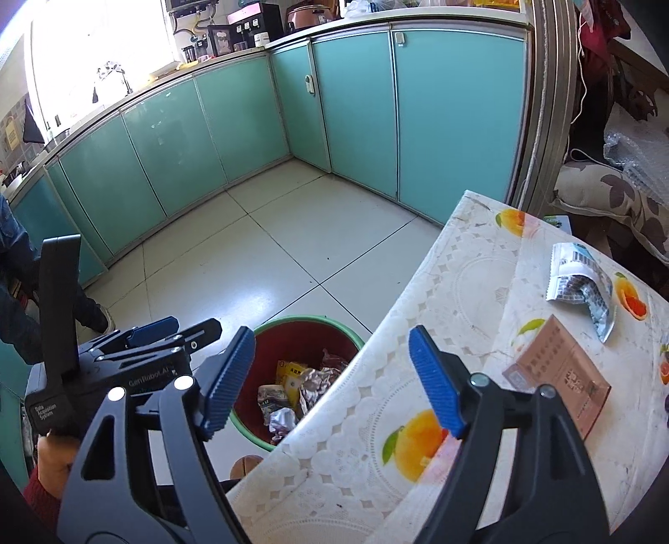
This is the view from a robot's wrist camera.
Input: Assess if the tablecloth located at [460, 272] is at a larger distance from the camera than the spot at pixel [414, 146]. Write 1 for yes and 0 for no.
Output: 0
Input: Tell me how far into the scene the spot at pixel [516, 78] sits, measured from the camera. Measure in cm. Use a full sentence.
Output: The spot at pixel [516, 78] lies at roughly 36.1 cm from the camera.
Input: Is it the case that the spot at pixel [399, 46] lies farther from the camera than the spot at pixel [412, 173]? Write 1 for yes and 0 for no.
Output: 0
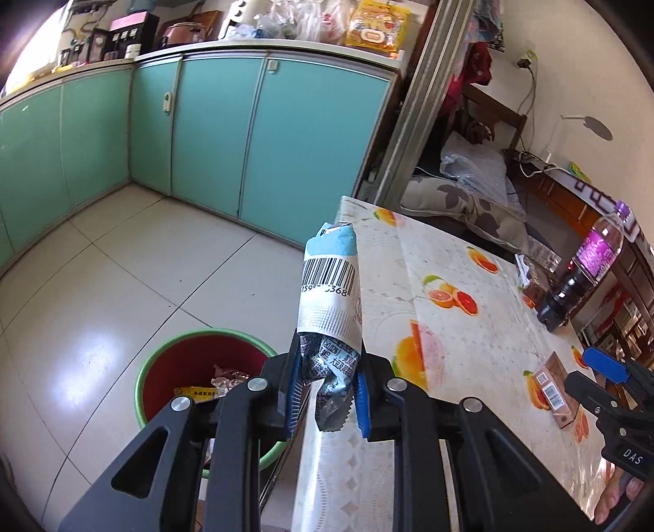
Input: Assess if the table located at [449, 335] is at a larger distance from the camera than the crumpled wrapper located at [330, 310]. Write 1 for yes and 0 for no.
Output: 1
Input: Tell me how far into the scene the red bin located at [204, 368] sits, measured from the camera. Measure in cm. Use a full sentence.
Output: The red bin located at [204, 368] lies at roughly 41.7 cm from the camera.
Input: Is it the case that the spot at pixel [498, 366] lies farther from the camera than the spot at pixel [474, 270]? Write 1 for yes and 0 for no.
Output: 0
